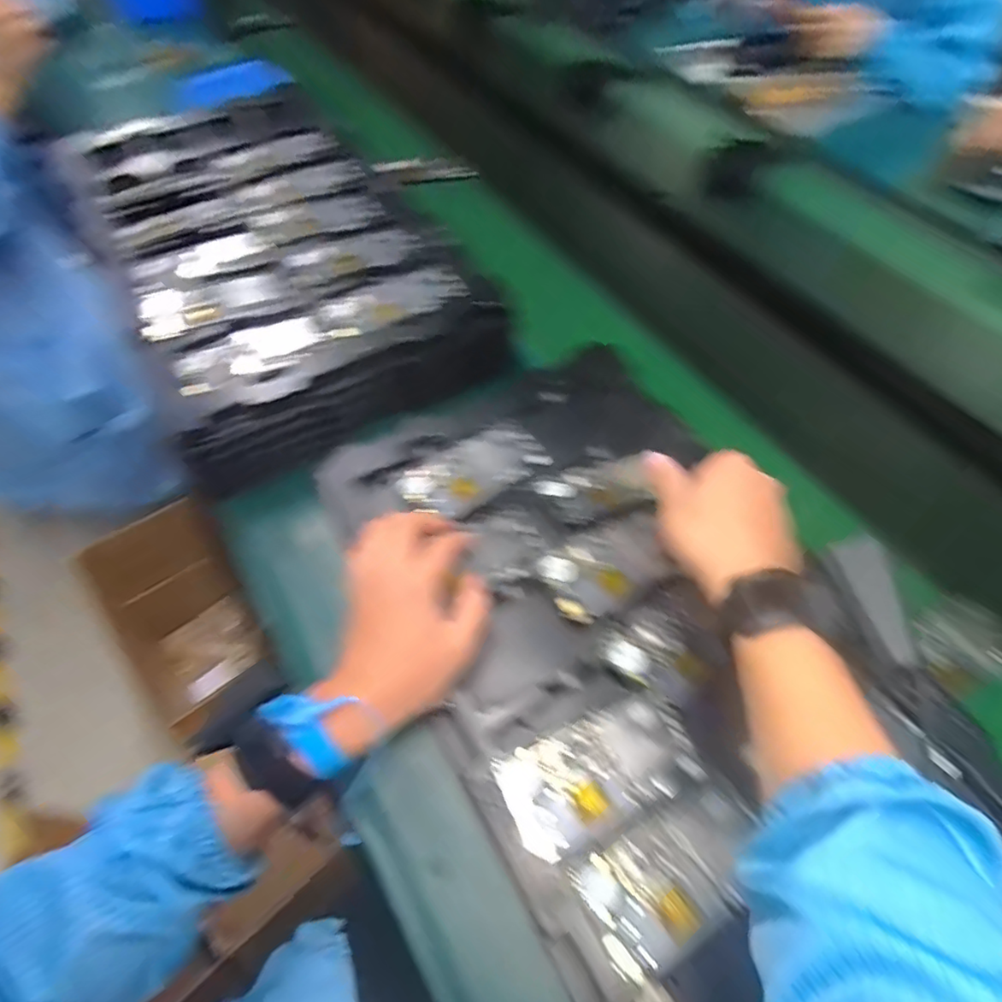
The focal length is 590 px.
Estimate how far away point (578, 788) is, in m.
0.393
